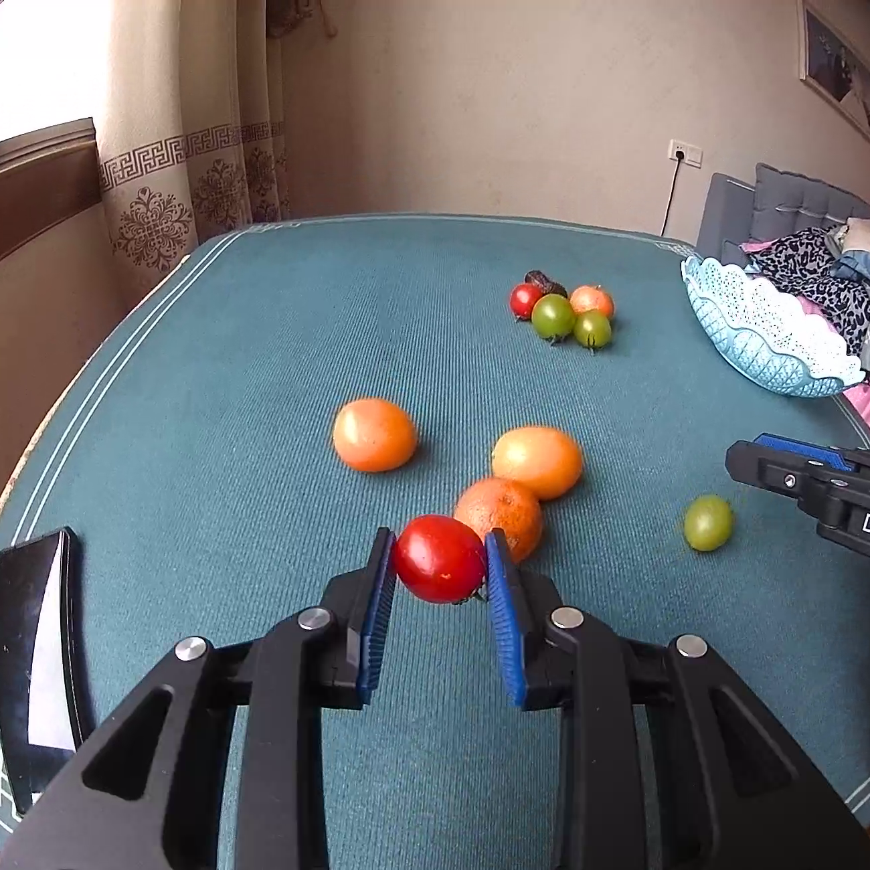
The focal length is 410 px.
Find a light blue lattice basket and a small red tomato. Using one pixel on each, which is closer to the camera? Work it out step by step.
Light blue lattice basket: at (763, 321), depth: about 34.6 cm
Small red tomato: at (440, 557), depth: about 10.7 cm
Compare the depths: 10.7 < 34.6
Closer to the camera: small red tomato
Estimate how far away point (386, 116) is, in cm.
109.2
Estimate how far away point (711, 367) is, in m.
0.303
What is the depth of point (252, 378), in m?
0.262
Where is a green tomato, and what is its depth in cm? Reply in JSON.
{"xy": [707, 520], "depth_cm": 16.9}
